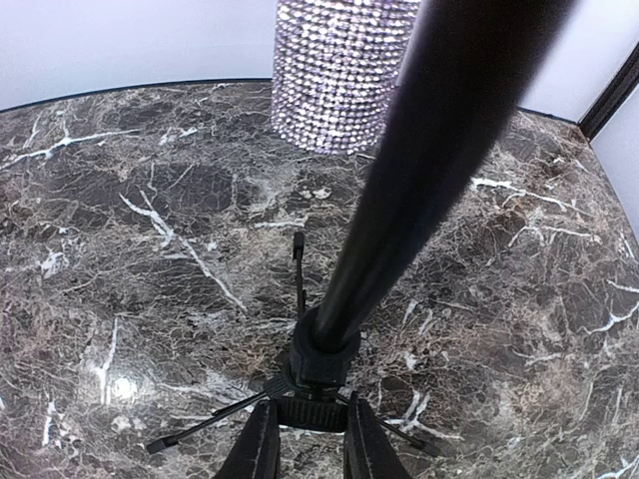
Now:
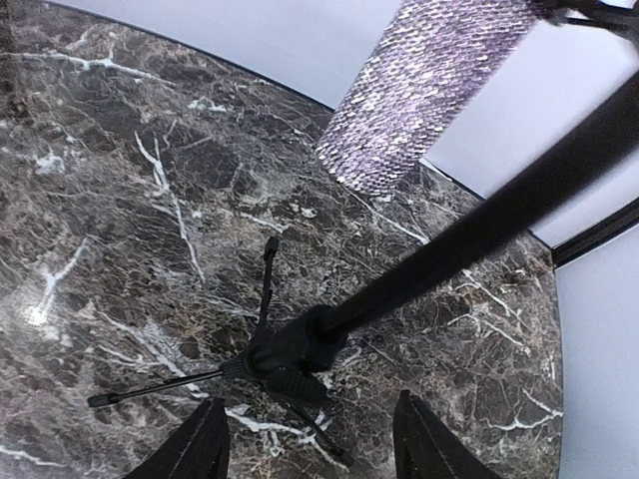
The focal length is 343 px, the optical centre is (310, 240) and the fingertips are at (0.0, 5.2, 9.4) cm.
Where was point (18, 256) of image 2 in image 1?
[62, 364]
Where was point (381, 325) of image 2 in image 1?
[443, 276]
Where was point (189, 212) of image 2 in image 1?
[203, 247]
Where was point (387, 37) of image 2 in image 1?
out of view
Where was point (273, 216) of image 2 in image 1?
[287, 213]
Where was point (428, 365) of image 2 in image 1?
[506, 297]
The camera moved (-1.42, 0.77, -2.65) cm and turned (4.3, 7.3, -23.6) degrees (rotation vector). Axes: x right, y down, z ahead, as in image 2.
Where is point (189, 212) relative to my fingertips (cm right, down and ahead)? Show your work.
In image 1: (203, 247)
Lens distortion: too large to triangulate
Estimated depth ≈ 28.8 cm
Right of the camera ≈ -10.6 cm
Down from the camera ≈ -2.5 cm
From the fingertips = (right, down, depth) - fingertips = (-10.6, -2.5, 28.8) - (0.0, 5.2, 9.4) = (-10.6, -7.7, 19.4) cm
Between the fingers? no
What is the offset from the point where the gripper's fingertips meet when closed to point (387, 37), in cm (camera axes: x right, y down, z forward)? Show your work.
In image 1: out of view, so can't triangulate
Estimated depth ≈ 9.8 cm
Right of the camera ≈ 2.6 cm
Down from the camera ≈ -6.7 cm
From the fingertips = (right, down, depth) - fingertips = (2.6, -6.7, 9.8) - (0.0, 5.2, 9.4) = (2.6, -11.9, 0.4) cm
Between the fingers? no
